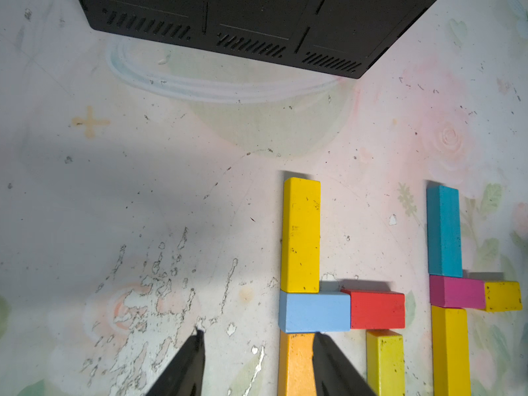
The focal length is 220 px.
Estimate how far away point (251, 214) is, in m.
0.191
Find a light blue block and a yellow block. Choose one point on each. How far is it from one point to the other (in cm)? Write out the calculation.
Light blue block: pixel (444, 257), depth ≈ 22.9 cm
Yellow block: pixel (301, 211), depth ≈ 18.9 cm
Gap in the image plane ≈ 16.2 cm
Depth gap = 22.9 − 18.9 = 4.0 cm
Total distance = √(gap in the image plane² + depth gap²) = √(16.2² + 4.0²) = 16.7 cm
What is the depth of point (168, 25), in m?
0.172
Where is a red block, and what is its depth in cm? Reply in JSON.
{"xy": [378, 308], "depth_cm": 19.9}
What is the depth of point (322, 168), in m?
0.215
